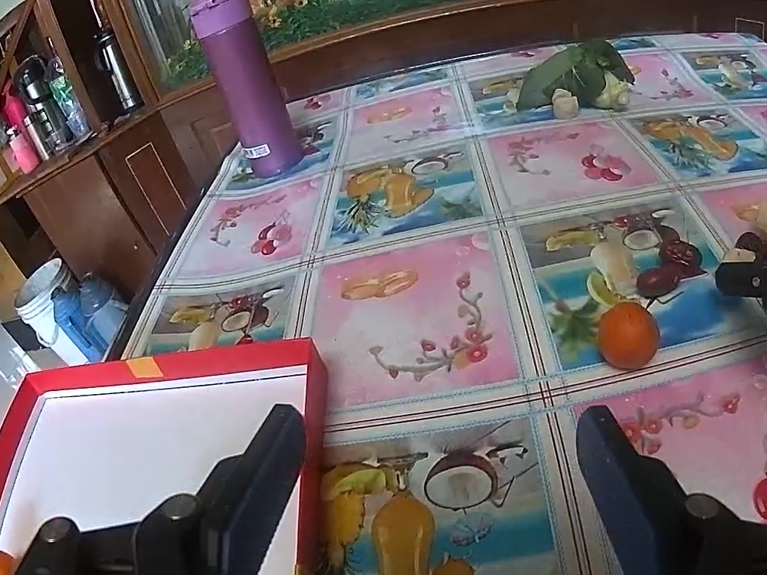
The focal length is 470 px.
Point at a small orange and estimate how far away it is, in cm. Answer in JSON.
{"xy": [627, 341], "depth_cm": 21.2}
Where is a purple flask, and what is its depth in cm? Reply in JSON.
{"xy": [222, 19], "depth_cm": 36.6}
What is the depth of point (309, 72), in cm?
117.7
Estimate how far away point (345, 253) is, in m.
0.34
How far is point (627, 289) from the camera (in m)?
0.27
